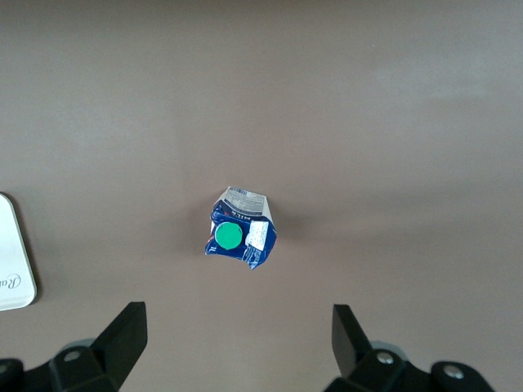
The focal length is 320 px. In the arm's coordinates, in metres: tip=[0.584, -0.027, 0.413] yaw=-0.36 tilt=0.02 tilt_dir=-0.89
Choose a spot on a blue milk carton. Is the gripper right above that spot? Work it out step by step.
Blue milk carton: at (242, 226)
Going straight down, the gripper lands at: (250, 222)
Offset right in the image ≈ -0.010 m
Offset up in the image ≈ -0.005 m
Image right, in the arm's axes = (cos(yaw), sin(yaw)) = (cos(-0.36), sin(-0.36)) = (0.936, -0.352)
Image up, in the arm's axes = (-sin(yaw), cos(yaw)) = (0.352, 0.936)
Move = offset right · image right + offset up · image up = -0.010 · (0.936, -0.352) + (-0.005) · (0.352, 0.936) = (-0.011, -0.001) m
Target = tip + move = (0.584, -0.027) + (-0.011, -0.001) = (0.573, -0.028) m
Length of the move = √((-0.011)² + (-0.001)²) = 0.011 m
Lined up (within 0.02 m)? 0.011 < 0.02, so yes
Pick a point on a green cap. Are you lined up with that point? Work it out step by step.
Green cap: at (227, 234)
Going straight down, the gripper lands at: (250, 222)
Offset right in the image ≈ -0.028 m
Offset up in the image ≈ -0.014 m
Image right, in the arm's axes = (cos(yaw), sin(yaw)) = (cos(-0.36), sin(-0.36)) = (0.936, -0.352)
Image up, in the arm's axes = (-sin(yaw), cos(yaw)) = (0.352, 0.936)
Move = offset right · image right + offset up · image up = -0.028 · (0.936, -0.352) + (-0.014) · (0.352, 0.936) = (-0.031, -0.003) m
Target = tip + move = (0.584, -0.027) + (-0.031, -0.003) = (0.553, -0.030) m
Length of the move = √((-0.031)² + (-0.003)²) = 0.031 m
Lined up (within 0.02 m)? 0.031 ≥ 0.02, so no
